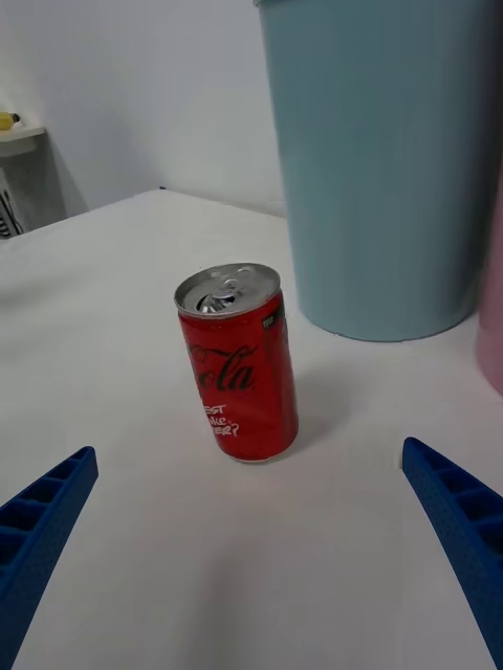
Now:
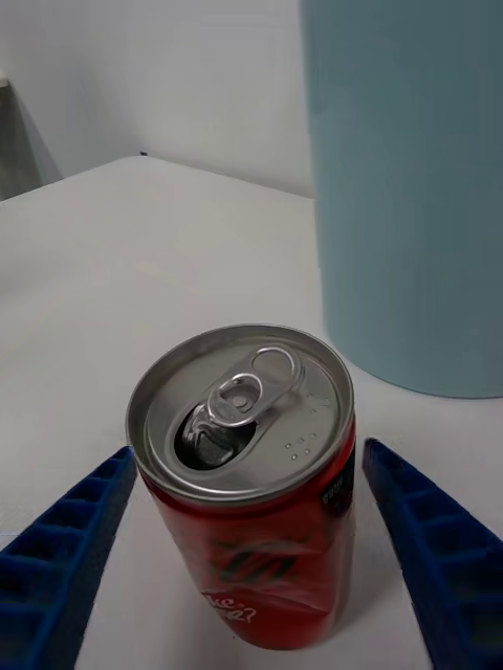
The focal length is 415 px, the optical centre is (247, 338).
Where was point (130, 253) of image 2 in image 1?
[155, 261]
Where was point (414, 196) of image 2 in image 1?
[337, 203]
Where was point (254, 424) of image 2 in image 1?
[233, 298]
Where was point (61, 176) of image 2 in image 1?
[86, 208]
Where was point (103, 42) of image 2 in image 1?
[132, 99]
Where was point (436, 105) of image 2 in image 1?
[340, 152]
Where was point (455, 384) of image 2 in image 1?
[380, 330]
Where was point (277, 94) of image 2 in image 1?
[270, 140]
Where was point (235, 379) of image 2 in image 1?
[226, 282]
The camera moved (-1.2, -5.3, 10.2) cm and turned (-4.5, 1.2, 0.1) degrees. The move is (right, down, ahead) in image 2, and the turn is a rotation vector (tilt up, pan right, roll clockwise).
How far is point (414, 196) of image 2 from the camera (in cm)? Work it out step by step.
In image 1: (337, 203)
Lens distortion: small
With the camera's turn undone = (337, 203) rotated by (4.5, -1.2, -0.1) degrees = (330, 166)
Disparity in x = 330 − 414 = -84 px
Pixels from centre = 330 − 247 = 83 px
Depth = (focal length × move right − pixels from centre × move ahead) ÷ disparity = (415 × (-1.2) − 83 × 10.2) ÷ (-84) = (-498 − 846.6) ÷ (-84) = -1344.6 ÷ (-84) = 16.0 cm
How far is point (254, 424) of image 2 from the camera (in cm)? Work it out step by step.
In image 1: (233, 298)
Lens distortion: small
With the camera's turn undone = (233, 298) rotated by (4.5, -1.2, -0.1) degrees = (224, 265)
Disparity in y = 265 − 424 = -159 px
Pixels from centre = 265 − 338 = -73 px
Depth = (focal length × move down − pixels from centre × move ahead) ÷ disparity = (415 × (-5.3) − (-73) × 10.2) ÷ (-159) = (-2199.5 − (-744.6)) ÷ (-159) = -1454.9 ÷ (-159) = 9.2 cm
